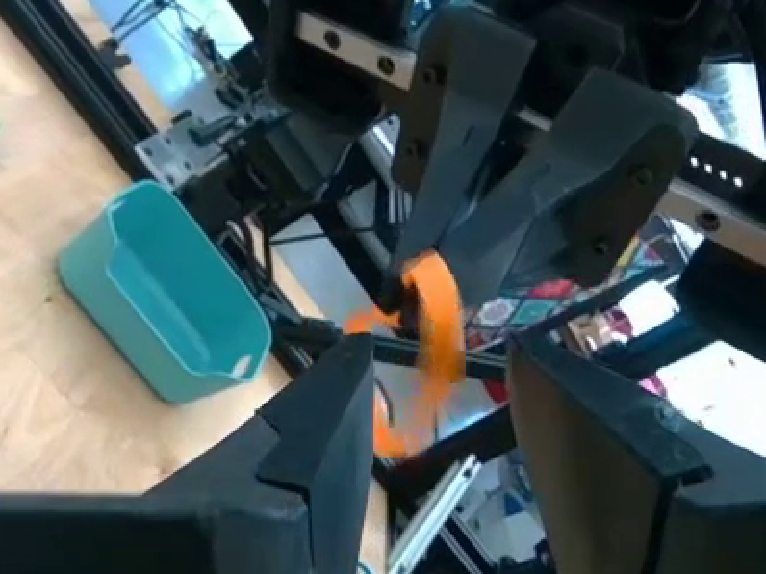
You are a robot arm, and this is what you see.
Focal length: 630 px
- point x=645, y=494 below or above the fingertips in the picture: below
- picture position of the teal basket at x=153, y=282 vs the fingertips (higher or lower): higher
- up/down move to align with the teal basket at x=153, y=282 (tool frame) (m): 0.13 down
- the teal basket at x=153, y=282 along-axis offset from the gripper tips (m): 0.36
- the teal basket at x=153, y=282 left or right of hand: left
